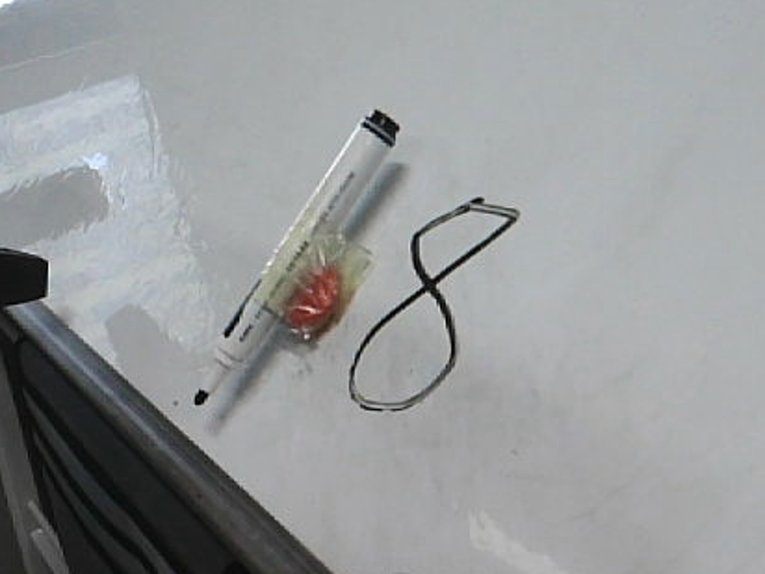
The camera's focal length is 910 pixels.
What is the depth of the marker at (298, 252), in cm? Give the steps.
Real size ≈ 13.7 cm
Edge pixels: (199, 404), (387, 116)
Size in the image = √((387 − 199)² + (404 − 116)²) = 344 px
Distance = focal length × real size / size in the image = 910 × 13.7 / 344 = 36.2 cm
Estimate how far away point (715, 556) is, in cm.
23.4
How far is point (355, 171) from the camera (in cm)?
35.2
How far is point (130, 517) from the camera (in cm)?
48.1
